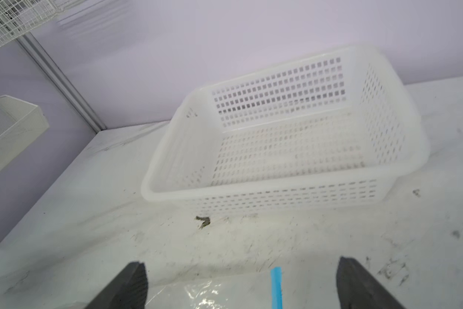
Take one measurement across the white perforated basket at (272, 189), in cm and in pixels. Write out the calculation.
Real size ≈ 35.4 cm
Edge pixels: (142, 182), (417, 109)
Size in pixels = √((417 - 142)² + (182 - 109)²) = 285 px
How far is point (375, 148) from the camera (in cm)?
35.0
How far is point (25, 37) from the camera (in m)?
0.675
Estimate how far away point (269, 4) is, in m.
0.460
